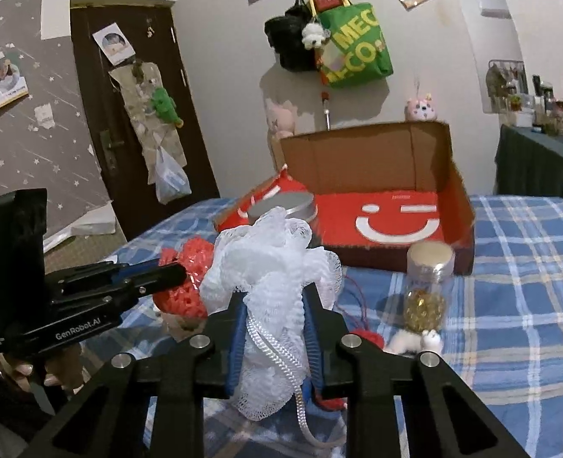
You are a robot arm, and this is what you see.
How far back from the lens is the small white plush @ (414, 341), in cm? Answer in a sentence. It's about 18.4cm away.
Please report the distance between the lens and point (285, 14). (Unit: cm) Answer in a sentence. I'd estimate 101.6cm.
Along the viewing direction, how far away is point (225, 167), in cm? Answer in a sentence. The depth is 180.1cm.
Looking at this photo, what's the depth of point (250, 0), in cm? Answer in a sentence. That's 109.4cm.
